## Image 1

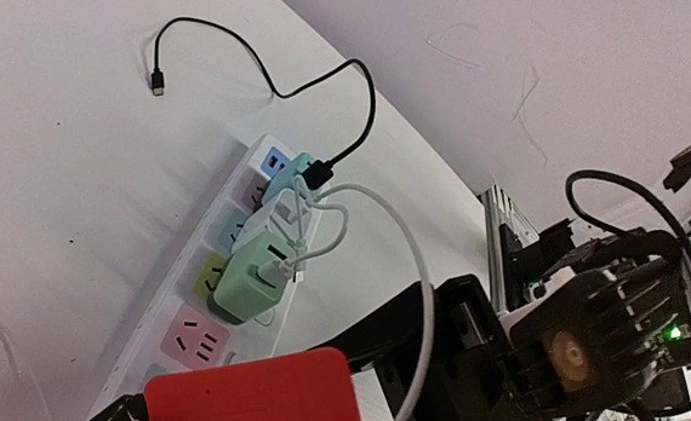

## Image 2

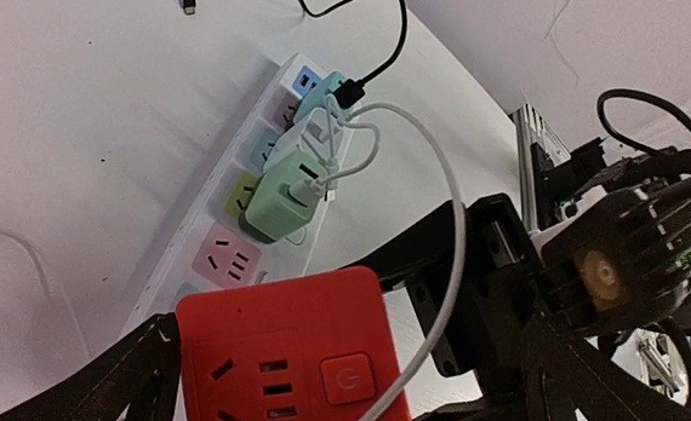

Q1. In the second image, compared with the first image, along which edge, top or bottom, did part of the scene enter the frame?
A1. bottom

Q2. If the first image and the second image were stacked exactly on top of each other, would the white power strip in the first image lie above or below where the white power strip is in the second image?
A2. below

